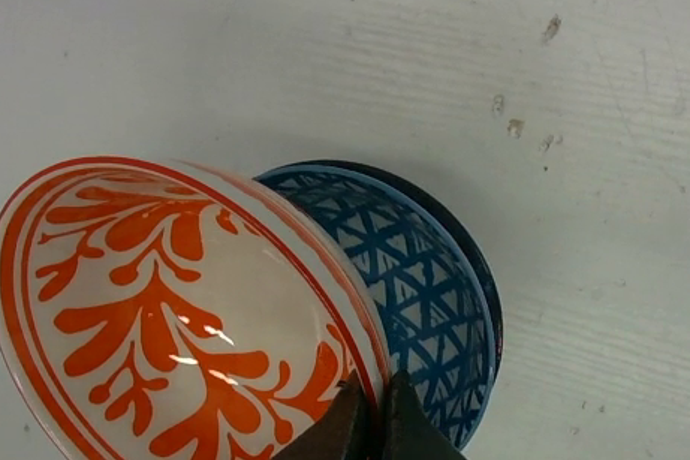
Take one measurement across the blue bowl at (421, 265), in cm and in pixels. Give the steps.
Real span ≈ 9.1 cm
Edge pixels: (329, 160), (491, 385)
Span in the image = √((491 − 329)² + (385 − 160)²) = 277 px
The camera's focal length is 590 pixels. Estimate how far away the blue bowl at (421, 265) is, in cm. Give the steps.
Distance from the camera = focal length × real span ÷ span in the image = 590 × 9.1 ÷ 277 = 19.4 cm
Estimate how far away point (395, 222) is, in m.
0.183
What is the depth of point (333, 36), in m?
0.236
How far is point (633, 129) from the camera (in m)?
0.224
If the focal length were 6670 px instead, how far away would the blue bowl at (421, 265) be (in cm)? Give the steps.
Distance from the camera = focal length × real span ÷ span in the image = 6670 × 9.1 ÷ 277 = 219.1 cm
